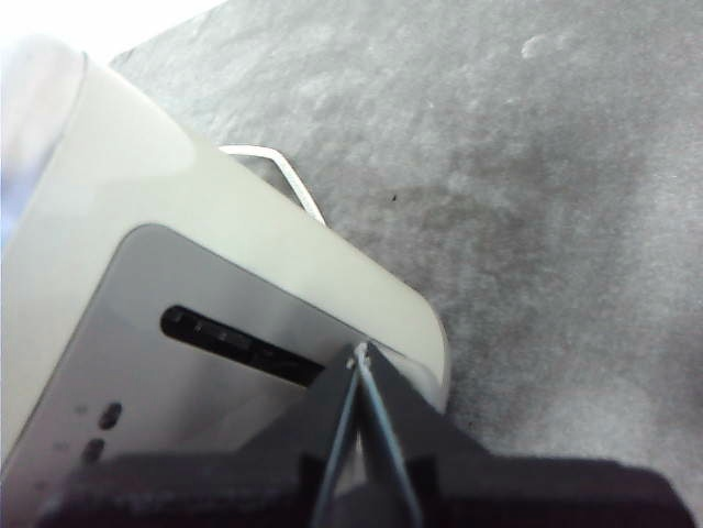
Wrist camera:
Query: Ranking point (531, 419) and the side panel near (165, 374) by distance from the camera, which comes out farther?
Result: Point (531, 419).
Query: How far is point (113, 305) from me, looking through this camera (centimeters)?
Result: About 9.3 cm.
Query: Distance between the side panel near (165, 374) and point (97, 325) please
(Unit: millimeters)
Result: About 18 mm.
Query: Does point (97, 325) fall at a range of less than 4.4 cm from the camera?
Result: No.
